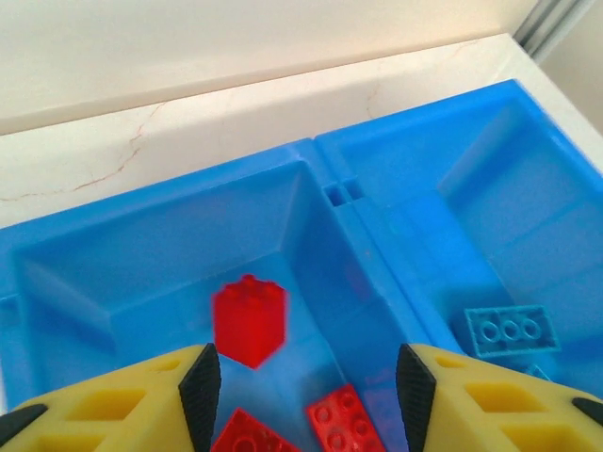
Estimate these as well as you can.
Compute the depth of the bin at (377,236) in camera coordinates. It's roughly 17.4 centimeters from the lens.
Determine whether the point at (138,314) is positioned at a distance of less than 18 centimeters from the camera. No.
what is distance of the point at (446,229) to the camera It's 31.0 centimeters away.
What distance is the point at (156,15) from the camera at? I'd say 26.9 centimeters.
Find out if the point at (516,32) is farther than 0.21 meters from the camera Yes.
